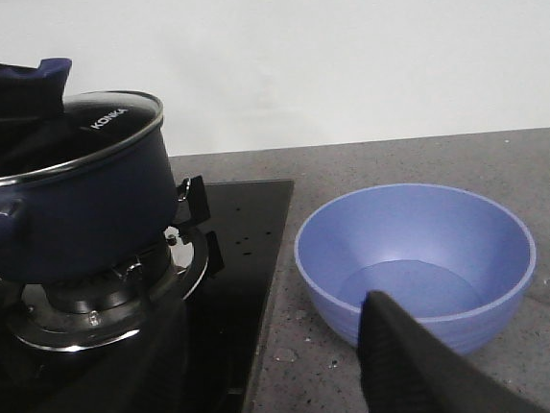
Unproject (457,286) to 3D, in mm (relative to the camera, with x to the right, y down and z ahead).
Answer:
(137, 60, 356)

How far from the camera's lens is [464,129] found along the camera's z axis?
0.609m

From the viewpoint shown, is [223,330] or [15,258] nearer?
[15,258]

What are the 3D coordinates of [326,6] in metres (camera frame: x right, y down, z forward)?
(0.061, -0.237, 0.556)

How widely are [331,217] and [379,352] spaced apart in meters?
0.270

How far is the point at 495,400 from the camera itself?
70 mm

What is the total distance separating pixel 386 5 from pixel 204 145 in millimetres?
299

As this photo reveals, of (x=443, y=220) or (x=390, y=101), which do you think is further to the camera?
(x=390, y=101)

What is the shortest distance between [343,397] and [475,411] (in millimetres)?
253

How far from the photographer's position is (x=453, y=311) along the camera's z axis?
34.0 centimetres

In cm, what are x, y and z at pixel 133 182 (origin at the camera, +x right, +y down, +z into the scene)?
(-10.0, -1.7, 33.4)

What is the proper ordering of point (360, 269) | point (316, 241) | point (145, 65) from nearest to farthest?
point (316, 241)
point (360, 269)
point (145, 65)

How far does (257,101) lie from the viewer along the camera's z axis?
2.050 ft

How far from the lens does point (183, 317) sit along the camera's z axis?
0.357 feet

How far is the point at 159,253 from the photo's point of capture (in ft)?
1.324

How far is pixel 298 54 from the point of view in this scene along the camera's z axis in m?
0.587

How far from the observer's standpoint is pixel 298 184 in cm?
55.4

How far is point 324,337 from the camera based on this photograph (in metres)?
0.346

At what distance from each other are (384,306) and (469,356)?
24.5 cm

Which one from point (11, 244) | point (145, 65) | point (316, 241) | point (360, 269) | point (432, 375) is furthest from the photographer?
point (145, 65)

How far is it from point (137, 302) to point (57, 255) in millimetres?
84

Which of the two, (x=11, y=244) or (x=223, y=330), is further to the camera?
(x=223, y=330)

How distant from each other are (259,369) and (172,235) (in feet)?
0.597
